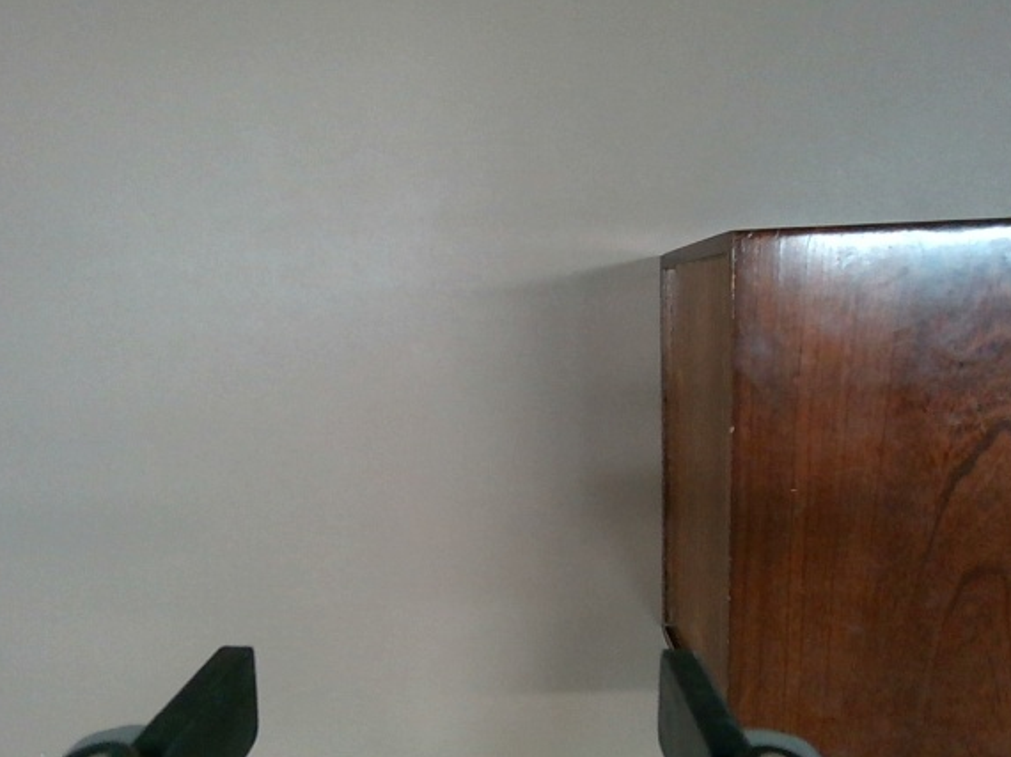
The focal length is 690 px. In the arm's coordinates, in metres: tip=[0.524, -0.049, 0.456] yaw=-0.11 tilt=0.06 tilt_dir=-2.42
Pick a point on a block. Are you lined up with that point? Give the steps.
Block: at (862, 374)
Going straight down, the gripper lands at: (511, 426)
Offset right in the picture ≈ 0.208 m
Offset up in the picture ≈ 0.056 m
Picture right, in the arm's axes = (cos(yaw), sin(yaw)) = (cos(-0.11), sin(-0.11)) = (0.994, -0.110)
Picture up, in the arm's axes = (-sin(yaw), cos(yaw)) = (0.110, 0.994)
Move = offset right · picture right + offset up · picture up = 0.208 · (0.994, -0.110) + 0.056 · (0.110, 0.994) = (0.213, 0.033) m
New position = tip + move = (0.524, -0.049) + (0.213, 0.033) = (0.737, -0.016) m
Distance to move = √(0.213² + 0.033²) = 0.216 m
Lined up (within 0.02 m)? 0.216 ≥ 0.02, so no
